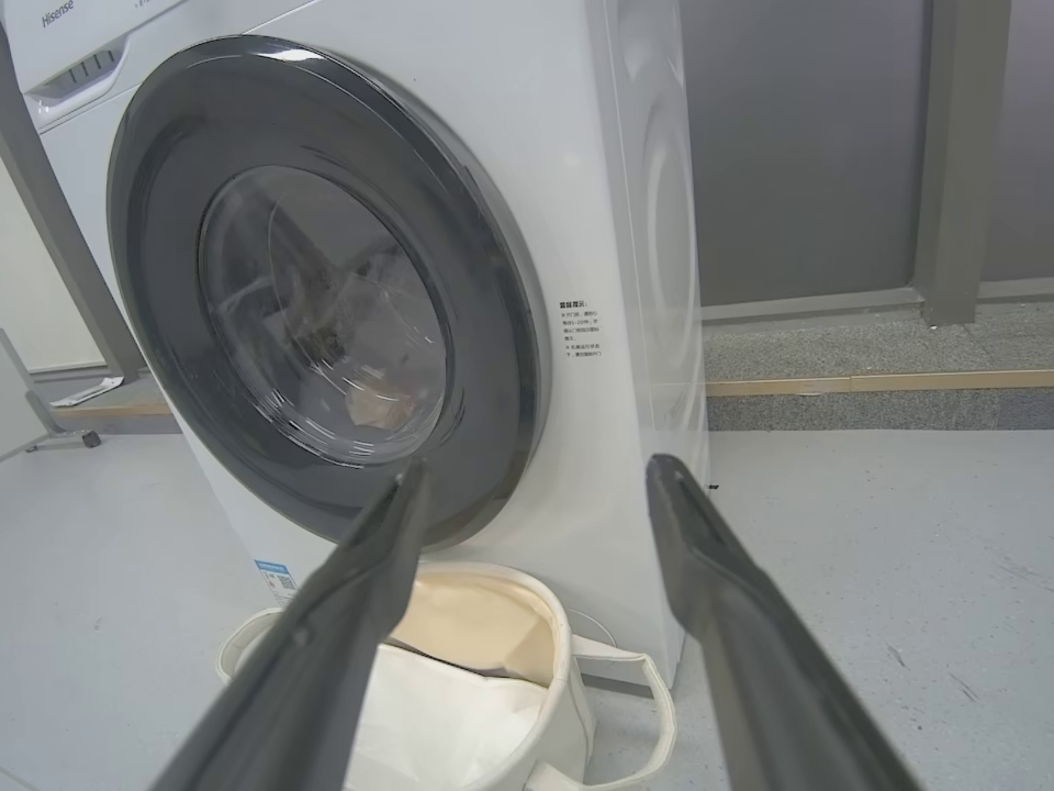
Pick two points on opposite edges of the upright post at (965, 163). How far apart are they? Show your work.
Physical size ≈ 13.8 cm
Endpoints: (921, 160), (994, 165)
Apparent size = √((994 − 921)² + (165 − 160)²) = 73 px
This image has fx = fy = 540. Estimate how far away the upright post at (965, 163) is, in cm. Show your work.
Depth = focal length × physical size ÷ apparent size = 540 × 13.8 ÷ 73 = 102.1 cm
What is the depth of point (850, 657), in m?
0.624
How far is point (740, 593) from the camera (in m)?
0.077
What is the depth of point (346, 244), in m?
0.502
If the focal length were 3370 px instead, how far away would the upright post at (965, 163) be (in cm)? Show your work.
Depth = focal length × physical size ÷ apparent size = 3370 × 13.8 ÷ 73 = 637.1 cm
